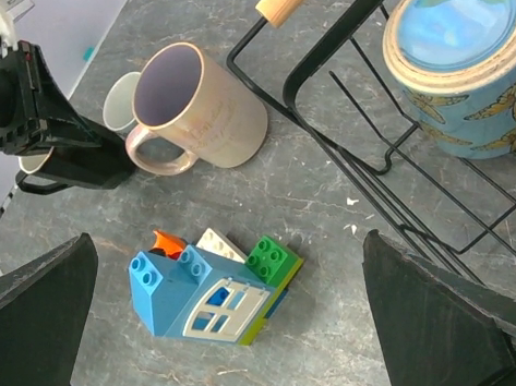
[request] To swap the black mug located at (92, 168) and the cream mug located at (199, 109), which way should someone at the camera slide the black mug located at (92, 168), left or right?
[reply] right
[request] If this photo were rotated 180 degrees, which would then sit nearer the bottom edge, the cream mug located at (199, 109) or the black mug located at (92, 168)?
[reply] the cream mug
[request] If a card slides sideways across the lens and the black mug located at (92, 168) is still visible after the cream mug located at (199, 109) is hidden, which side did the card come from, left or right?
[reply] right
